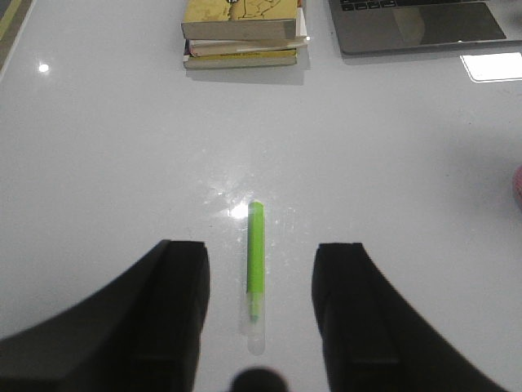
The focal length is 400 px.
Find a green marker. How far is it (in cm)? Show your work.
Pixel: (256, 211)
Edge pixels: (255, 201), (255, 335)
Apparent span = 335 − 201 = 134 px
True span ≈ 12.6 cm
Depth = focal length × true span ÷ apparent span = 400 × 12.6 ÷ 134 = 37.6 cm
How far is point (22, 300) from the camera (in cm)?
37.7
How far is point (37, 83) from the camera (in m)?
0.548
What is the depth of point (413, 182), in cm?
43.0
